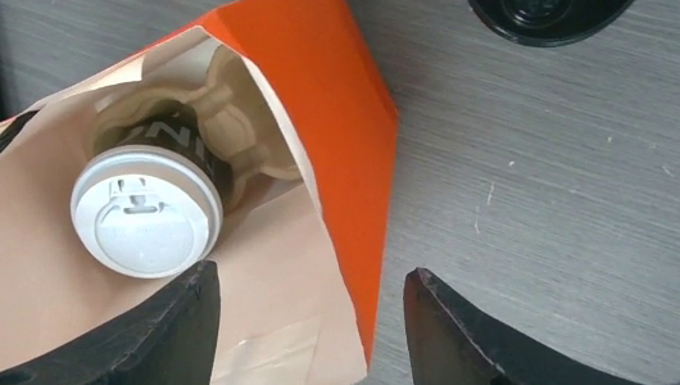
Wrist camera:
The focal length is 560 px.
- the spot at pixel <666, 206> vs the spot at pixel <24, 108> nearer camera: the spot at pixel <666, 206>
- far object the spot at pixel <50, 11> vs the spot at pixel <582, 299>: the spot at pixel <50, 11>
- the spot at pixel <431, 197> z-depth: 15.9 in
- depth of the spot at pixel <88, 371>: 2.8 in
